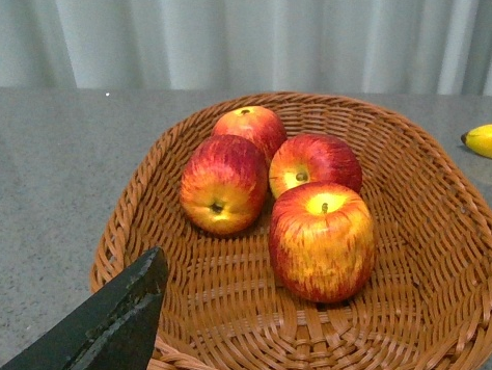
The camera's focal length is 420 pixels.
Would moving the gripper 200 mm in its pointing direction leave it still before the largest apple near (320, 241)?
No

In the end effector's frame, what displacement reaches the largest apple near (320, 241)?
Right: 5 mm; down: 87 mm; forward: 107 mm

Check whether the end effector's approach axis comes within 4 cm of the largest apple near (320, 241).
No

